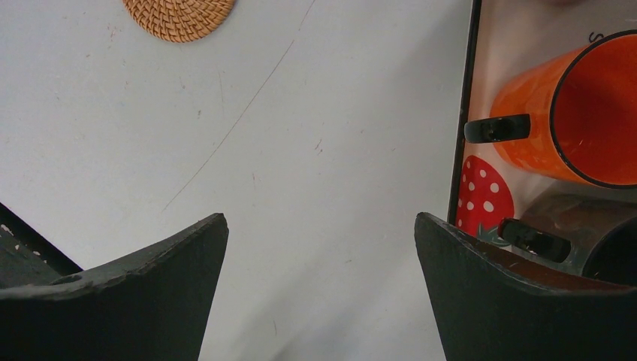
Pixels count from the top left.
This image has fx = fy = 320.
From this vantage point, how far off is the point at 78,173? No need to be exact. -> Its depth is about 289 millimetres.
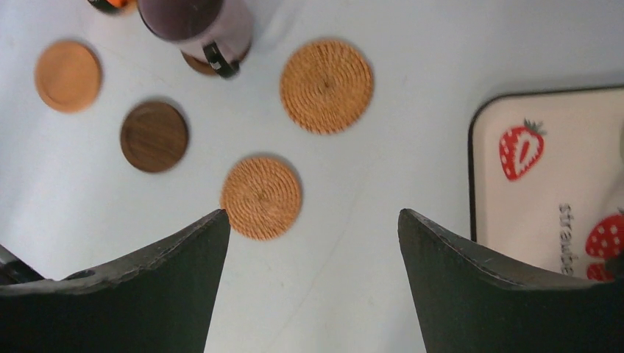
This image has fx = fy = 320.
From this vantage point, how far off is the point at 462,247? No need to be exact. -> Its depth is about 94 millimetres.
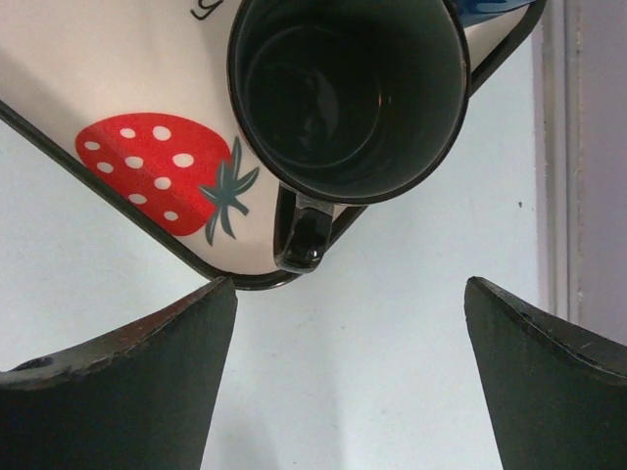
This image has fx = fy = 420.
From this vantage point, how far off is the point at 363,304? No need to be exact. -> Its depth is about 267 millimetres.
